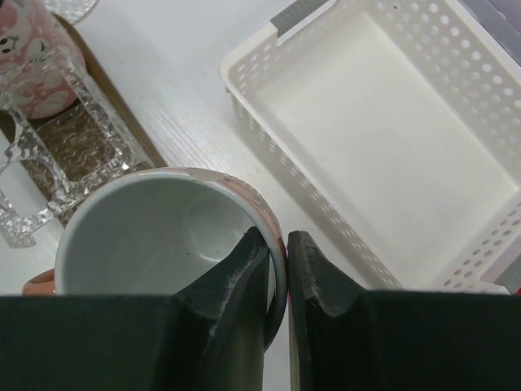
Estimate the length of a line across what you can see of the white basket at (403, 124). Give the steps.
Real span ≈ 22.8 cm
Edges: (318, 221), (503, 50)
Apparent span = sqrt((503 - 318)^2 + (221 - 50)^2) = 252 px
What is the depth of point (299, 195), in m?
0.354
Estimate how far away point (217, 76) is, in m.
0.359
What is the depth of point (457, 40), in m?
0.326
